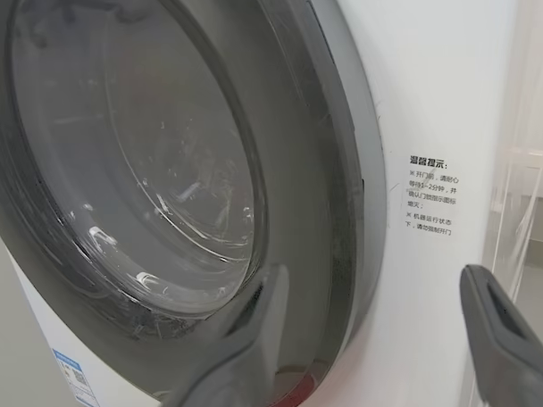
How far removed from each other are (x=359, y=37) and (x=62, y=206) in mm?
387

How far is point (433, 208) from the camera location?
0.791ft

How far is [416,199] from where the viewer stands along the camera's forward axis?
24.6cm

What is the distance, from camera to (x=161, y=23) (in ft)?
1.139

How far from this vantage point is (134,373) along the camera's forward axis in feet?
1.556

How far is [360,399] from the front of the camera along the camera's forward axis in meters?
0.343

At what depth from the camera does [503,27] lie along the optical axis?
0.185 meters

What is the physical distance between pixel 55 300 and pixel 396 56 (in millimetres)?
457

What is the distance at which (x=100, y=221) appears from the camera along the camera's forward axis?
50.9 cm

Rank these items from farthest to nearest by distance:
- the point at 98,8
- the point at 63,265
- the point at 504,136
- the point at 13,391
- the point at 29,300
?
the point at 13,391, the point at 29,300, the point at 63,265, the point at 98,8, the point at 504,136

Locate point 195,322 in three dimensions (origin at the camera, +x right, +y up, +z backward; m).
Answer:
(-0.069, -0.109, -0.418)

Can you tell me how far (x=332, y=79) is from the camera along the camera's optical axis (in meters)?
0.210

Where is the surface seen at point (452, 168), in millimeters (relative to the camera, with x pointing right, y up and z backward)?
(97, 19, -225)

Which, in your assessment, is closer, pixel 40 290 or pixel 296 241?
pixel 296 241

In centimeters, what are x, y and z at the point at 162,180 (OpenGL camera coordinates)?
(-10.9, 2.3, -47.1)

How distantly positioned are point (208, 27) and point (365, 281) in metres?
0.169

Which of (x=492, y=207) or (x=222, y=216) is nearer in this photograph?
(x=492, y=207)

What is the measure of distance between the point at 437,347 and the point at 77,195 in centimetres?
39.9

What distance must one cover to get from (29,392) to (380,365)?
0.716m

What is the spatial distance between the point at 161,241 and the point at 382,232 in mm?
303

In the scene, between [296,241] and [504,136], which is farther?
[296,241]

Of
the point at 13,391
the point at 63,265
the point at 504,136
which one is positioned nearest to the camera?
the point at 504,136

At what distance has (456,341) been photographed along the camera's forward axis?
0.872 ft
